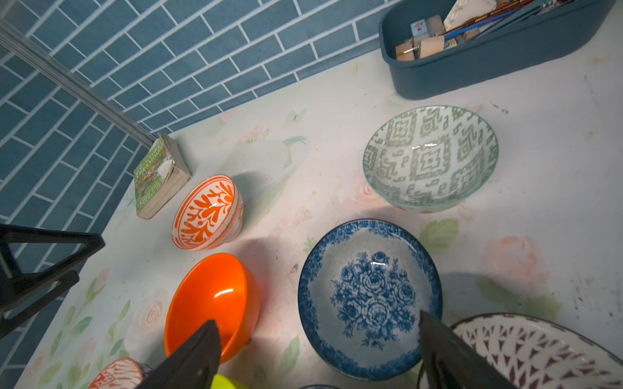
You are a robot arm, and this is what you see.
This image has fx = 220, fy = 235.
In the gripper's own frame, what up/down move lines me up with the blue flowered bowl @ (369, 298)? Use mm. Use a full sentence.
The TCP, moving up or down in gripper coordinates to center on the blue flowered bowl @ (369, 298), needs to go 92 millimetres down.
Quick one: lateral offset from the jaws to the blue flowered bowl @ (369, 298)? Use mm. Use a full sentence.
Seen from the wrist camera, the blue flowered bowl @ (369, 298) is offset from the fingertips by 54 millimetres right.
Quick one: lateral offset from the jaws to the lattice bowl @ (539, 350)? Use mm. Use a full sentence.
Seen from the wrist camera, the lattice bowl @ (539, 350) is offset from the fingertips by 142 millimetres right.
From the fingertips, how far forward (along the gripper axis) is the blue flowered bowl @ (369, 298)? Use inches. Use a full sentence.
Projected onto the approach axis, the distance from the fingertips to the blue flowered bowl @ (369, 298) comes to 3.7 inches.
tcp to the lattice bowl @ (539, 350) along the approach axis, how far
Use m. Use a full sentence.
The approach depth from the fingertips to the lattice bowl @ (539, 350) is about 0.023 metres.
